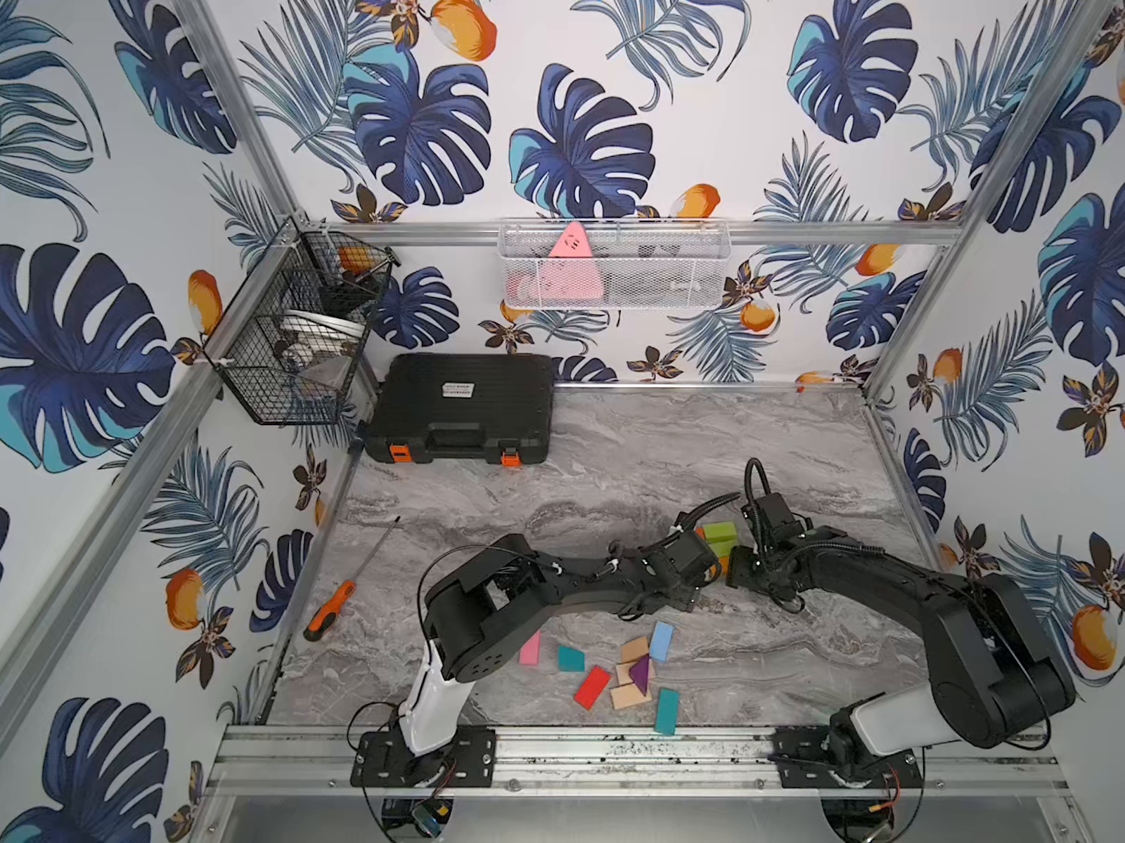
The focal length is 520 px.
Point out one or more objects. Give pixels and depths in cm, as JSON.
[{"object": "small teal block", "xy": [571, 659], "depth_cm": 85.7}, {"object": "natural wood block", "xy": [626, 695], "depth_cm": 81.1}, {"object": "teal block near rail", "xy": [665, 719], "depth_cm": 79.5}, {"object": "pink triangle sign", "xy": [571, 273], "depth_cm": 88.2}, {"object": "purple triangle block", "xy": [639, 670], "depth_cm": 80.9}, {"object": "red block", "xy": [590, 688], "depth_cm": 82.3}]
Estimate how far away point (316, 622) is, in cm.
86.7
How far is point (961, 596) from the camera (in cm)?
49.3
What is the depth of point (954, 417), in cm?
99.3
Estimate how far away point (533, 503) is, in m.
1.041
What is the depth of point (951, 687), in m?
0.464
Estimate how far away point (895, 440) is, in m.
1.193
